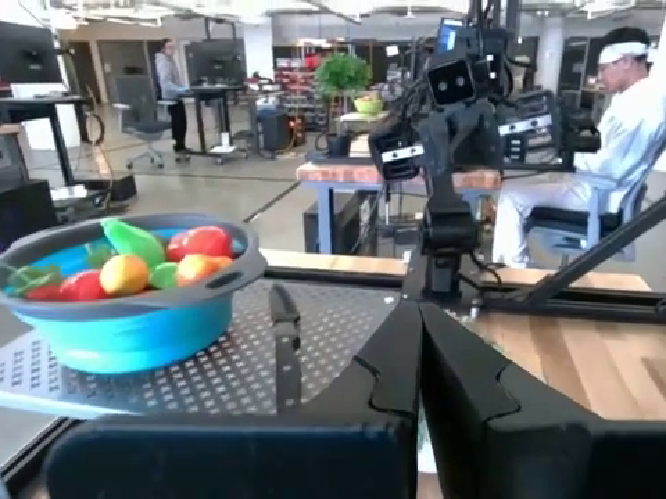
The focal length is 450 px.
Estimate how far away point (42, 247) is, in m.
0.387
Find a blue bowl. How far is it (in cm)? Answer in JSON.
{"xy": [133, 333], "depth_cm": 31.5}
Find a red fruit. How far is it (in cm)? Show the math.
Location: (82, 286)
Edge pixels: (62, 290), (100, 284)
Size in pixels = √((100 − 62)² + (290 − 284)²) = 38 px
Physical size ≈ 2.6 cm
Distance from the camera = focal length × physical size / size in pixels = 450 × 2.6 / 38 = 30.8 cm
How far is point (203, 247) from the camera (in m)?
0.387
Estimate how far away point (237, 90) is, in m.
4.964
